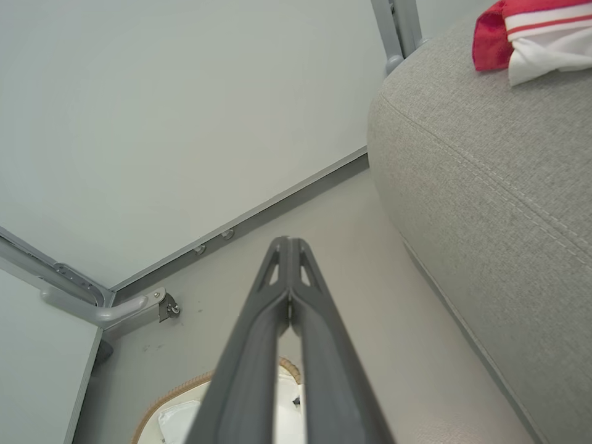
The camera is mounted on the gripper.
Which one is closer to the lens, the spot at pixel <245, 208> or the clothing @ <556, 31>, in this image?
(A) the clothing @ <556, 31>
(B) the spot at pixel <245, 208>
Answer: A
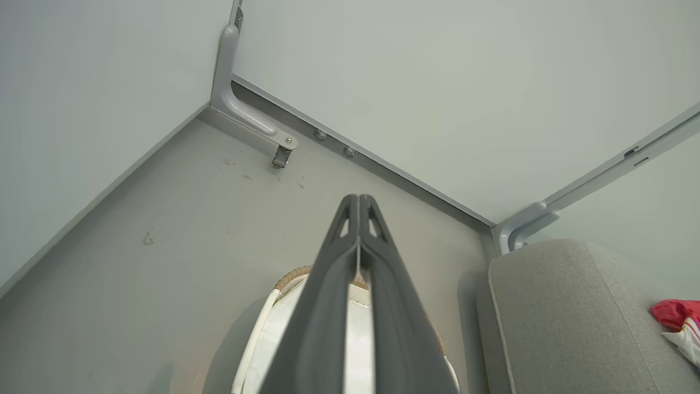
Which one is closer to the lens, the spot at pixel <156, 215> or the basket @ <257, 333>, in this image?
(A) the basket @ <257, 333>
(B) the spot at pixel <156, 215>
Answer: A
